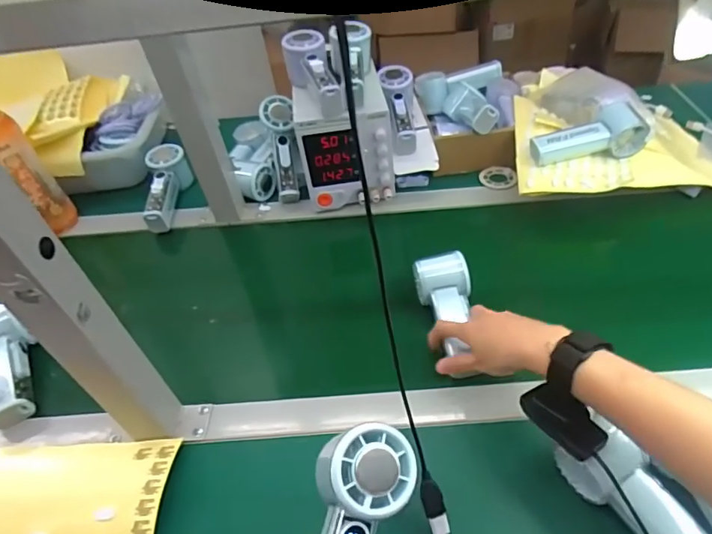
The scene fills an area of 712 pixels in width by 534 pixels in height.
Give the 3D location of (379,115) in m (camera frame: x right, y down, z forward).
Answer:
(0.032, -0.202, 0.647)

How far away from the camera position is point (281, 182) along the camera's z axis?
2.473 ft

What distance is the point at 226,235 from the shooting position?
2.623ft

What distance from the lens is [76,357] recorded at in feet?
1.330

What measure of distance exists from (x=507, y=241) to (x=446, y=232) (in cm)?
10.6

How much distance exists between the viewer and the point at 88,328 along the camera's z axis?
391mm

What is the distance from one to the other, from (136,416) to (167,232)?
359mm

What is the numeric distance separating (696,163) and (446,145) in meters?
0.383

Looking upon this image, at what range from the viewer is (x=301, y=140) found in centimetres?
65.6

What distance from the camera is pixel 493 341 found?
420 mm

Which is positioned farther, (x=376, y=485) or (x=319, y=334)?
(x=319, y=334)

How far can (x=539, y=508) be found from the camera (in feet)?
1.349

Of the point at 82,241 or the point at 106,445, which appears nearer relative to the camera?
the point at 106,445

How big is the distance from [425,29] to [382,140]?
2.199 m

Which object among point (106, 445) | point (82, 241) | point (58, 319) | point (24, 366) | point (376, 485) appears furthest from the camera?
point (82, 241)

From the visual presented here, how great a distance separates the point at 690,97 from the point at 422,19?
1.867m

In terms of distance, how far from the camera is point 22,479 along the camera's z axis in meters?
0.485

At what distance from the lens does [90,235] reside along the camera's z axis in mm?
846

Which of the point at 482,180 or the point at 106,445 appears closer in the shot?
the point at 106,445

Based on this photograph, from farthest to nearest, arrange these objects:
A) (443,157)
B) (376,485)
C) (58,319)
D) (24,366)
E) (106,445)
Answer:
(443,157) → (24,366) → (106,445) → (58,319) → (376,485)

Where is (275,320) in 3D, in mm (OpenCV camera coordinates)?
(-143, 97, 901)

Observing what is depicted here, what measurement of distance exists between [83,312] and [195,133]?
33.6 cm

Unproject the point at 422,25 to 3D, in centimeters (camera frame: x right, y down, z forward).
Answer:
(35.1, -127.0, 252.9)
